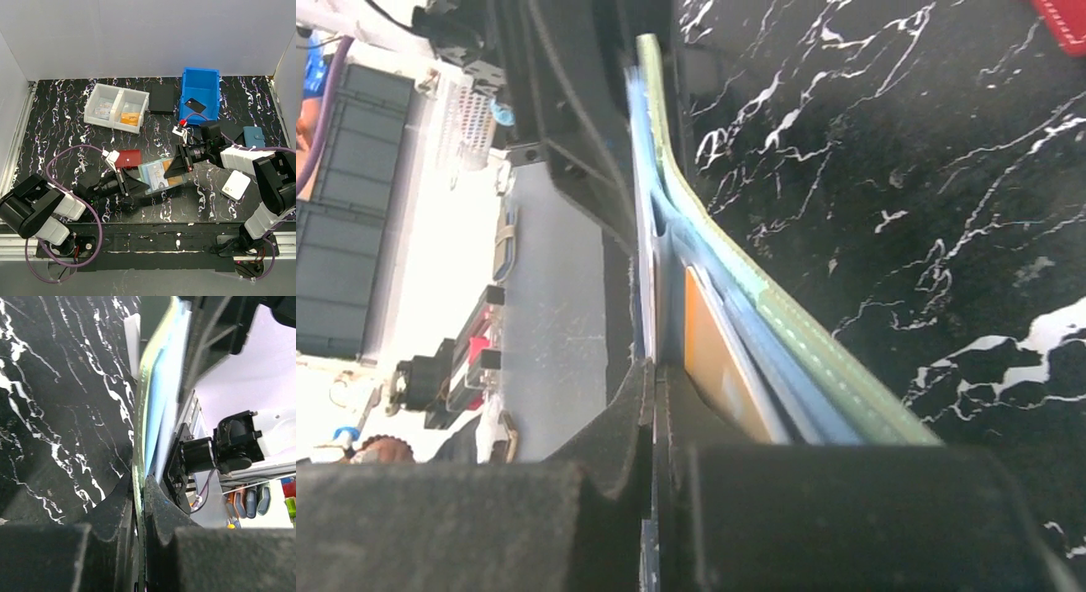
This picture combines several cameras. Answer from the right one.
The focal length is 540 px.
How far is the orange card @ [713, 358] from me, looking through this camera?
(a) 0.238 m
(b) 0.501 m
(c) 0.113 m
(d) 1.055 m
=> (c)
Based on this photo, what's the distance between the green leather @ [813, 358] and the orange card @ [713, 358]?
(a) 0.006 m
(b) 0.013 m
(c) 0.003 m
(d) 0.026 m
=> (d)
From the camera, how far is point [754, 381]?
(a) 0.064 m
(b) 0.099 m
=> (b)
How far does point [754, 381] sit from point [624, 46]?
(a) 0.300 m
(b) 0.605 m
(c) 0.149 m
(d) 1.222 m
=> (c)
